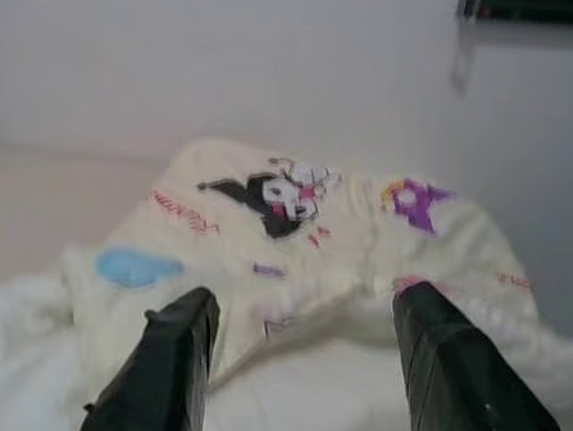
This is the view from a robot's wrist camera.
> Which is the closer of the two, point x=422, y=36 or the duvet near x=290, y=218? Reply in plain English.
Pretty sure it's the duvet near x=290, y=218.
> Find the distance between point x=439, y=338 and the camera. Reply in plain English.
It's about 0.083 meters away.
> Range to point x=208, y=325? Reply in plain English.
About 0.096 meters from the camera.
